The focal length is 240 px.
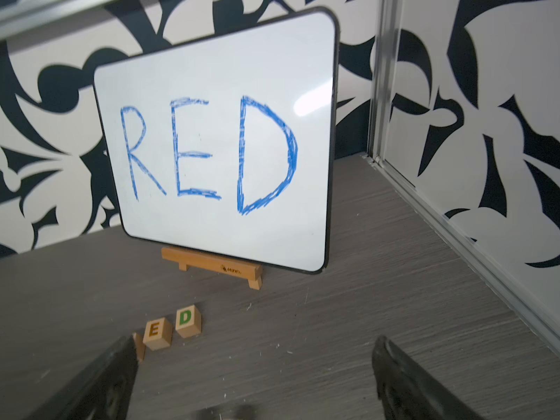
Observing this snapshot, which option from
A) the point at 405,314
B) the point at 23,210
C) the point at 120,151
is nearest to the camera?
the point at 405,314

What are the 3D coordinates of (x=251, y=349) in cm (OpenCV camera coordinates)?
(-4.2, 18.4, 33.2)

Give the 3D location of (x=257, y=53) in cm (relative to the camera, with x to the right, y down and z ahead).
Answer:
(-3.0, -18.5, 29.7)

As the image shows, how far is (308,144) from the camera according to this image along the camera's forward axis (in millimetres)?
307

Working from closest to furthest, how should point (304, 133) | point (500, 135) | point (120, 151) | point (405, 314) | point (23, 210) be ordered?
1. point (304, 133)
2. point (405, 314)
3. point (500, 135)
4. point (120, 151)
5. point (23, 210)

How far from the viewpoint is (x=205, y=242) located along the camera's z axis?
1.300 ft

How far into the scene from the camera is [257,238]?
360mm

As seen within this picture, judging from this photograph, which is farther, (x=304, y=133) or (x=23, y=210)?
(x=23, y=210)

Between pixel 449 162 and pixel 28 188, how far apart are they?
0.93m

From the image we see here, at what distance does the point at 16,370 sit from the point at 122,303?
0.18 m

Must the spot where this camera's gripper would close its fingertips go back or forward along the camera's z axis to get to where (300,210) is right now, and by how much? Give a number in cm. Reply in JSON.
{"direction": "forward", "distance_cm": 23.4}

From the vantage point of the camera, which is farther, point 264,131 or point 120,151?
point 120,151

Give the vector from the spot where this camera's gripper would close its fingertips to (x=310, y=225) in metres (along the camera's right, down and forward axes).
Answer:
(0.047, -0.031, 0.233)

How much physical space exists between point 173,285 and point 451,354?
43.5 centimetres

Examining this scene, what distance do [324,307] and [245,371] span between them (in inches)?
5.44

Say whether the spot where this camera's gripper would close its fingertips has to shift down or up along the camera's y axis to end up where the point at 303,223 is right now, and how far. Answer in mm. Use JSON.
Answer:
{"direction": "up", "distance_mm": 33}

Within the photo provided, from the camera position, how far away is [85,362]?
35.9 cm

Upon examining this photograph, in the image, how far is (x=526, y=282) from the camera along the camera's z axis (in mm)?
337

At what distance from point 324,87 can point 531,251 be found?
0.37 metres

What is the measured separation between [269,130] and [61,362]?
0.49 meters

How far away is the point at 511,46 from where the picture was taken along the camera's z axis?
0.32 m

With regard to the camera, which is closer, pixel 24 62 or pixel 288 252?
pixel 288 252

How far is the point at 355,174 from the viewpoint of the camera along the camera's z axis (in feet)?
1.92

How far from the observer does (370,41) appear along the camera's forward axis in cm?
51.5

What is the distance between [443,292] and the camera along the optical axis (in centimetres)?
34.3

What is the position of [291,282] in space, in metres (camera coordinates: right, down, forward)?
(0.017, 0.113, 0.397)

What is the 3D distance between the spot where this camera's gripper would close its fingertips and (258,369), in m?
0.26
